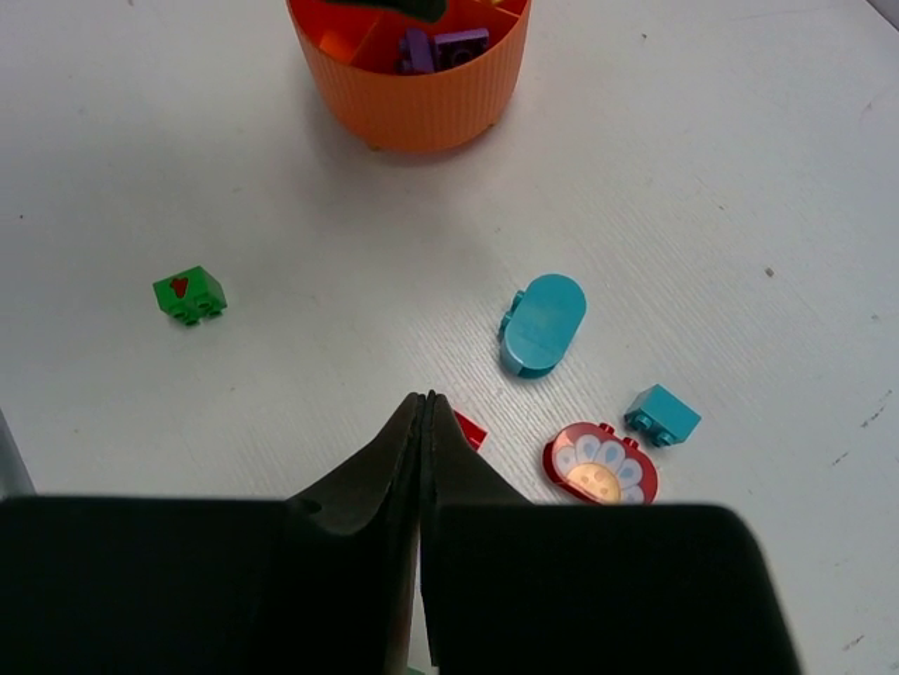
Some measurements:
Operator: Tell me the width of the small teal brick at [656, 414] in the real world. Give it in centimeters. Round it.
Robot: Maybe 4 centimeters.
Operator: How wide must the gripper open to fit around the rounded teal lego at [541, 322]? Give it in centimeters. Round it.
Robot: I'd say 4 centimeters.
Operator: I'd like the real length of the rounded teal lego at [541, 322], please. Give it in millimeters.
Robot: That's around 67 millimeters.
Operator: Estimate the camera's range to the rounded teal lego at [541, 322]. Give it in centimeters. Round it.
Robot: About 33 centimeters from the camera.
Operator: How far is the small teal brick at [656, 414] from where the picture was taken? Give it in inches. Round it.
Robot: 13 inches, roughly.
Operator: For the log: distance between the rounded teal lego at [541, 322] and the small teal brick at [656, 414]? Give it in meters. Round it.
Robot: I get 0.09 meters.
